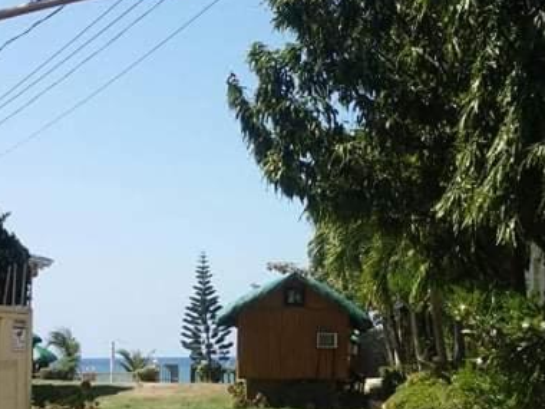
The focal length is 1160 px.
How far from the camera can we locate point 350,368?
3316 cm

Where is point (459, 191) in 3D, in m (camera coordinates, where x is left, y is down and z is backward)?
(-1.74, -0.12, -10.69)

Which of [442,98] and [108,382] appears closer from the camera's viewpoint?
[442,98]

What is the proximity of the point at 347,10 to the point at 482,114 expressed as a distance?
5452 mm

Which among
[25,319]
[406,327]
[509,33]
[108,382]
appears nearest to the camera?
[25,319]

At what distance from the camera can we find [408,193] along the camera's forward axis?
15037 millimetres

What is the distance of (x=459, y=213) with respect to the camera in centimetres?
1096

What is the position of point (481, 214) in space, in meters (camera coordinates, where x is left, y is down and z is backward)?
(-1.83, 0.09, -10.02)

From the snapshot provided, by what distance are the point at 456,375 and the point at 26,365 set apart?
25.2ft

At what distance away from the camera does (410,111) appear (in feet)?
48.9

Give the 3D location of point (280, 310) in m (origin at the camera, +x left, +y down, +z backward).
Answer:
(-0.23, 2.91, -31.82)

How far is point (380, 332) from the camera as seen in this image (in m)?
36.9

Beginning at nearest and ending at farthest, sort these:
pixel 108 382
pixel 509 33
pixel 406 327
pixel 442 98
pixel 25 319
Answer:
pixel 25 319, pixel 509 33, pixel 442 98, pixel 406 327, pixel 108 382

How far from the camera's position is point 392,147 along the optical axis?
15.1m

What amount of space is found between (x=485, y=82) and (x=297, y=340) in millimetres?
22181

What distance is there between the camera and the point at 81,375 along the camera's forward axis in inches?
1665

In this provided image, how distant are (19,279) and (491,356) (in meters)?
4.39

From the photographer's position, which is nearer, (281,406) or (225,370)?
(281,406)

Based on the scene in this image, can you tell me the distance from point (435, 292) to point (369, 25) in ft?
15.8

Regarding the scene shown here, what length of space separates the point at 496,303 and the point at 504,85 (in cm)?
221

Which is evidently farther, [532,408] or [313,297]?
[313,297]

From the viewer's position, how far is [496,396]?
1063 centimetres

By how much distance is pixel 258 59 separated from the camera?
16185 millimetres
